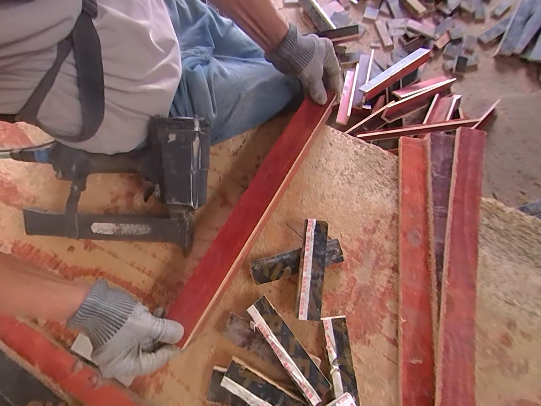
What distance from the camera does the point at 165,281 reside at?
427 millimetres

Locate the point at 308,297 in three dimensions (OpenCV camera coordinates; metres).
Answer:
(0.061, 0.153, 0.381)

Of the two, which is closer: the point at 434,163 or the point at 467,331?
the point at 467,331

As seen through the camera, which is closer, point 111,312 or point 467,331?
point 111,312

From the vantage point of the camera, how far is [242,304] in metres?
0.410

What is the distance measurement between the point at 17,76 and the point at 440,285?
0.634 m

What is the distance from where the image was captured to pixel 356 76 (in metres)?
1.165

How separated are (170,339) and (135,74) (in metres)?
0.386

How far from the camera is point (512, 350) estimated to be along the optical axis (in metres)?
0.375

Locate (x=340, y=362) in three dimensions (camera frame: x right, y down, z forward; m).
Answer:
(0.109, 0.250, 0.368)

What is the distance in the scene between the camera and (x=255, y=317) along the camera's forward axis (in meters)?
0.380

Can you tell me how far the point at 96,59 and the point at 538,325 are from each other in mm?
768

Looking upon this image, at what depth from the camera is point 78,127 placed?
335 mm

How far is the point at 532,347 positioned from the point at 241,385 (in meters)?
0.462

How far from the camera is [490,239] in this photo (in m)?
0.431

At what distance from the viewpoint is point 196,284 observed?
36.9 centimetres

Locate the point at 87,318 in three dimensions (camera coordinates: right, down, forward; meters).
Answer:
(-0.217, 0.136, 0.278)

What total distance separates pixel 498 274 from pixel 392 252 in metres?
0.181

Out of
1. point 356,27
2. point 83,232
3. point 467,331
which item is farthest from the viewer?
point 356,27

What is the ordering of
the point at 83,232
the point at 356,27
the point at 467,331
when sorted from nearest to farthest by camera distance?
the point at 467,331 < the point at 83,232 < the point at 356,27

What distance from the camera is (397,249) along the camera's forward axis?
42.8cm

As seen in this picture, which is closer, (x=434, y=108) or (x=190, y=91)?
(x=190, y=91)

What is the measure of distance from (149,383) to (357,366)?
0.336 m
